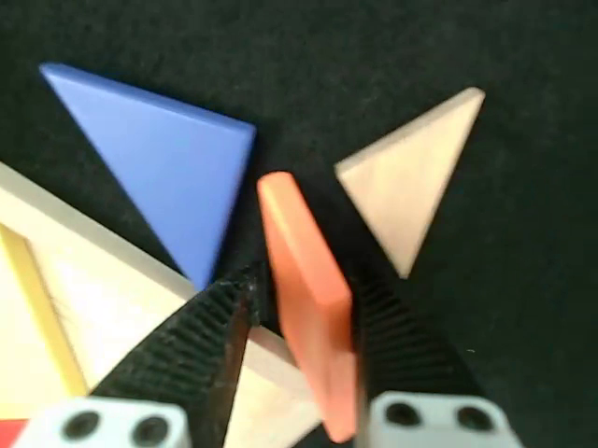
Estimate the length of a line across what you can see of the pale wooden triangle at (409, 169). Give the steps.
Physical span ≈ 2.1 cm
Edges: (362, 150), (446, 185)
Span in pixels = √((446 - 362)² + (185 - 150)²) = 91 px
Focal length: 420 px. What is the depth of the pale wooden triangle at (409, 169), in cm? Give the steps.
Distance = focal length × physical span / span in pixels = 420 × 2.1 / 91 = 9.7 cm
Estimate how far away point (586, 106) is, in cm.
10.0
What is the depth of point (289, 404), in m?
0.138
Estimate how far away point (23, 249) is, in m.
0.116
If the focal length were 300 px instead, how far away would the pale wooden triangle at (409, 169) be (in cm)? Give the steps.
Distance = focal length × physical span / span in pixels = 300 × 2.1 / 91 = 6.9 cm
